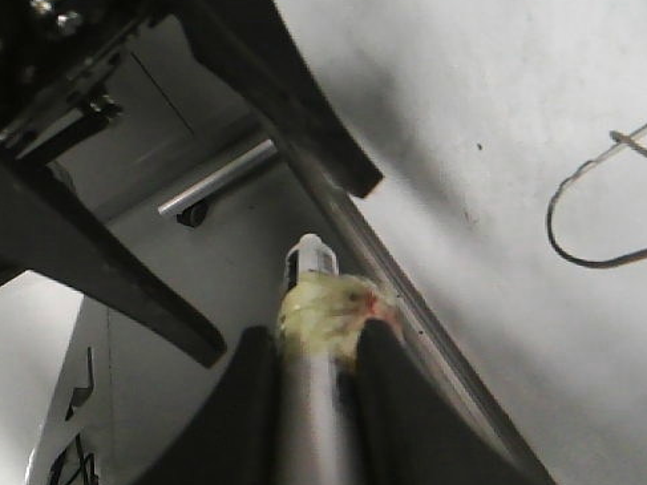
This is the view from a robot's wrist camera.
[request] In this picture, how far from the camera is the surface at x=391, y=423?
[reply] It's about 3.3 inches away.
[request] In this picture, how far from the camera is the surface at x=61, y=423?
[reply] It's about 19.8 inches away.
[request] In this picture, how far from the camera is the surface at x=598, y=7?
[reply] It's about 8.1 inches away.
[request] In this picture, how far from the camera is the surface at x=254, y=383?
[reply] It's about 3.7 inches away.
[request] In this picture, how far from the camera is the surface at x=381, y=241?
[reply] It's about 12.2 inches away.
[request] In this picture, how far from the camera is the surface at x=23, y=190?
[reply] It's about 6.0 inches away.
